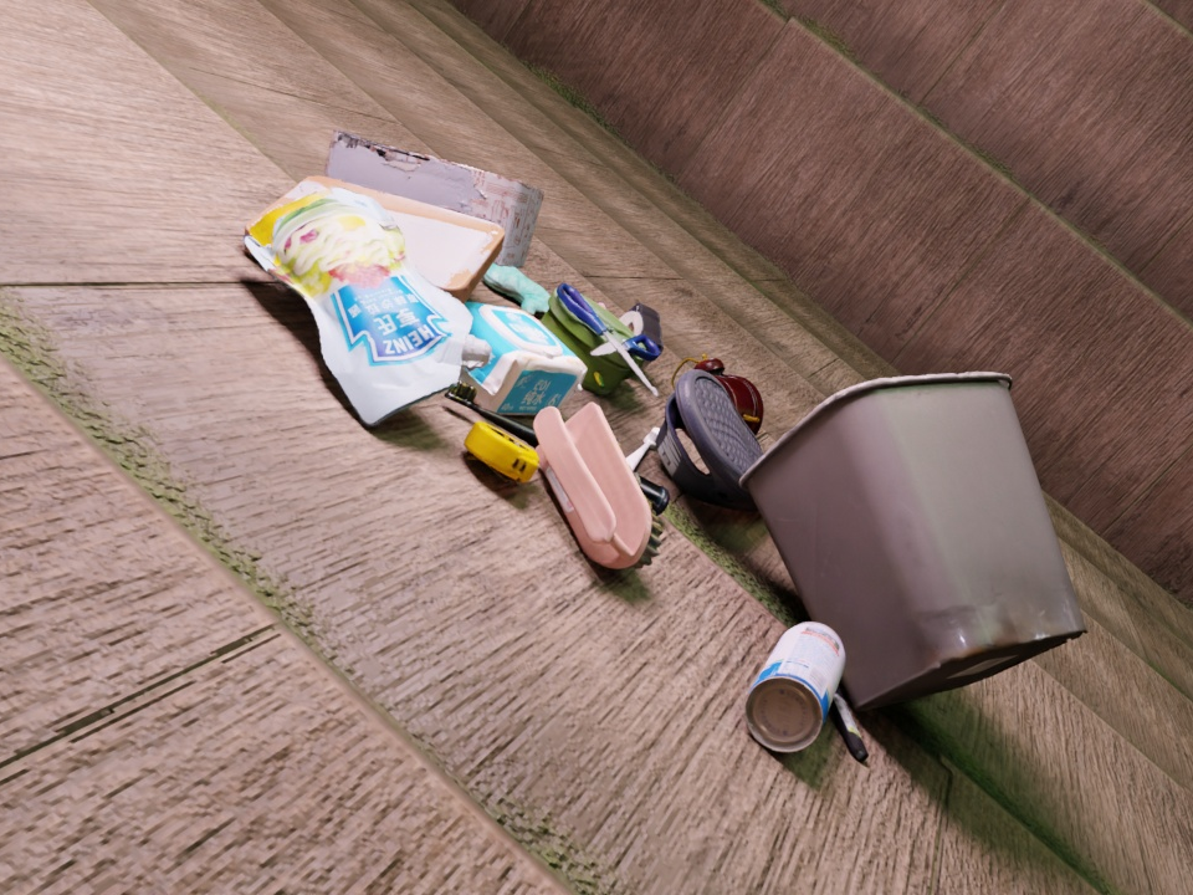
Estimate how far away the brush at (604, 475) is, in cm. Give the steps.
Opposite edges: (551, 406), (632, 568)
Physical size parallel to the image plane ~ 13.4 cm
Size in the image = sqrt((632 - 551)**2 + (568 - 406)**2) = 181 px
Focal length ~ 1140 px
Distance = focal length * physical size / size in the image = 1140 * 13.4 / 181 = 84.4 cm
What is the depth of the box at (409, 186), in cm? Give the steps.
Opposite edges: (312, 177), (517, 266)
Physical size parallel to the image plane ~ 19.0 cm
Size in the image = sqrt((517 - 312)**2 + (266 - 177)**2) = 223 px
Distance = focal length * physical size / size in the image = 1140 * 19.0 / 223 = 97.1 cm
